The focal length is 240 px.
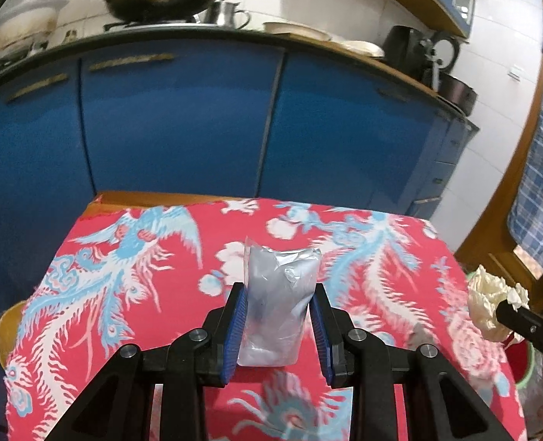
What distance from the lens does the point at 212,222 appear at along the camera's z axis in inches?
11.36

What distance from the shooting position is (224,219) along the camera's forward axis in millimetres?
295

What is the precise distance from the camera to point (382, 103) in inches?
22.29

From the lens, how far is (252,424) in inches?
4.91

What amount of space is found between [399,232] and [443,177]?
1.070 meters

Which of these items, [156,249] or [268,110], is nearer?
[156,249]

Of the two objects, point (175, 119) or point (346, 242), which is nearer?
point (346, 242)

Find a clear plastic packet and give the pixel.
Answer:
(279,303)

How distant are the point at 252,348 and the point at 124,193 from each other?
306mm

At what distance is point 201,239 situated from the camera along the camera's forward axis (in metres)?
0.263

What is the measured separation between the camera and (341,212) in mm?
347

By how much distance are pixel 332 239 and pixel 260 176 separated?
1.043 feet

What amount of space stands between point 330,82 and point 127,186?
0.496 m

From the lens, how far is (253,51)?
0.364 meters

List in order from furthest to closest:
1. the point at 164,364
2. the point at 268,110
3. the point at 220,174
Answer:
the point at 220,174
the point at 268,110
the point at 164,364

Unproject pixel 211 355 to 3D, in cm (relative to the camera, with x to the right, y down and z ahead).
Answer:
(-2.0, 4.3, 6.6)

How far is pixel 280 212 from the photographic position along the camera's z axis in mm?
324

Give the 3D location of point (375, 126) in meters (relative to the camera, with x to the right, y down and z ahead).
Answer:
(0.300, -0.276, 0.612)

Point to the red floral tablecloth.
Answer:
[138, 279]
